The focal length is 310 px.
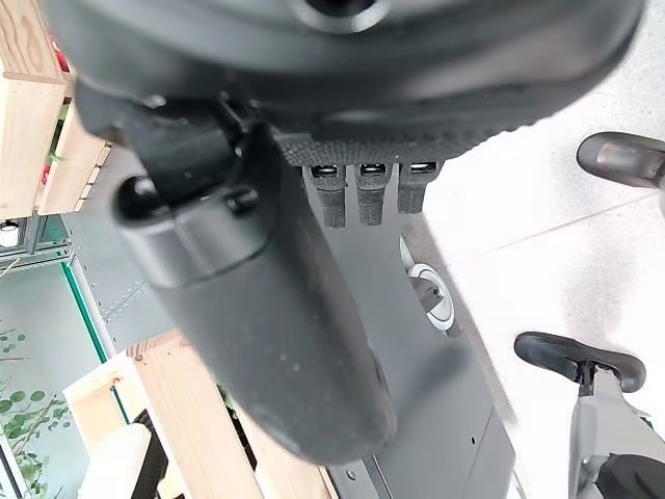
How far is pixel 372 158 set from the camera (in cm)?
8.5

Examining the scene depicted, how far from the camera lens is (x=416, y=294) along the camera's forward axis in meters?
0.595

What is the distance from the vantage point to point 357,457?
0.094m

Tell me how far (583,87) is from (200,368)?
1.193 feet

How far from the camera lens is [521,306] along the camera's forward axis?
586mm

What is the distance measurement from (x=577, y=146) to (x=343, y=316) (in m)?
0.595

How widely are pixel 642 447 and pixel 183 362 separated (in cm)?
49.2

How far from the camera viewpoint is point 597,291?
52.1 centimetres

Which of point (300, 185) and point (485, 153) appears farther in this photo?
point (485, 153)

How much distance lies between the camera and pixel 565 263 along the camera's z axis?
0.537 metres

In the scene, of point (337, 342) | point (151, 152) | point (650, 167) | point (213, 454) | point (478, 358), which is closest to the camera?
point (151, 152)

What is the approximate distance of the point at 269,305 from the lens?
6.5 cm

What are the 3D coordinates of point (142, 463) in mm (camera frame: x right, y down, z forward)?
(-166, 180, 273)

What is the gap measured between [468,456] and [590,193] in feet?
1.533

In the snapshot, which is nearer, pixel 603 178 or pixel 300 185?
pixel 300 185

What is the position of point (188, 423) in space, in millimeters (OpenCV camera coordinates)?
(-140, 162, 306)

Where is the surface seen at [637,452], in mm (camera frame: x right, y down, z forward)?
(316, 200, 311)

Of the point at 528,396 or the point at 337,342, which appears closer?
the point at 337,342

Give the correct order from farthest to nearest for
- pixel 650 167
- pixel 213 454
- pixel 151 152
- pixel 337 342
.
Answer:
pixel 650 167, pixel 213 454, pixel 337 342, pixel 151 152

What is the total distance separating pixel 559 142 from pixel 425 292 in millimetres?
335

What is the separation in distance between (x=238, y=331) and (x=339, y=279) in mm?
28

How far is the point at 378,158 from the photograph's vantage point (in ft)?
0.279

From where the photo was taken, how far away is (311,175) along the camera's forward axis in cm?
12.0
